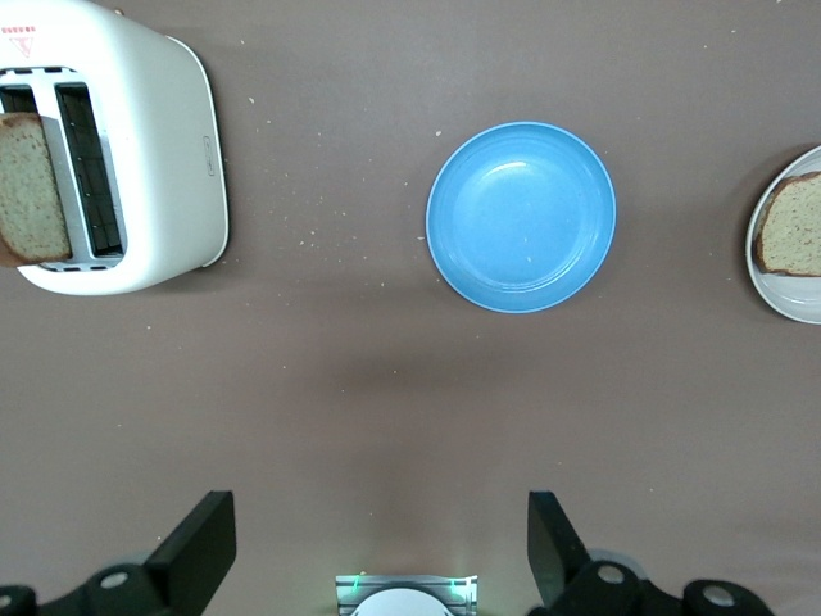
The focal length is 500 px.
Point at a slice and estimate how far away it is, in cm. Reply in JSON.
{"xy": [32, 221], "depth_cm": 36.2}
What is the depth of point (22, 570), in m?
0.693
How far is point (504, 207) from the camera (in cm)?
53.3
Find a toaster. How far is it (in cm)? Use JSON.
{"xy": [118, 90], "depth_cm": 36.4}
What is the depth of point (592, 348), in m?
0.584
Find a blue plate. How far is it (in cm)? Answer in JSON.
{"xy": [522, 199], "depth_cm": 53.0}
